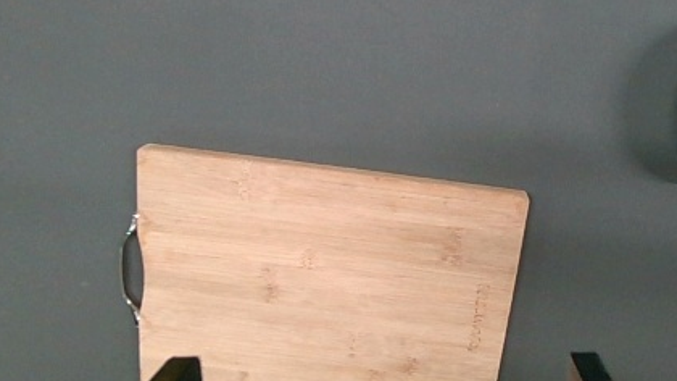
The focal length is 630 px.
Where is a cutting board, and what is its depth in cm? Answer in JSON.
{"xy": [328, 289], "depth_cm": 55.1}
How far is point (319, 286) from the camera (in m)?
0.550
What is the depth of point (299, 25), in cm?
50.2
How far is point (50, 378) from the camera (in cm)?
59.7
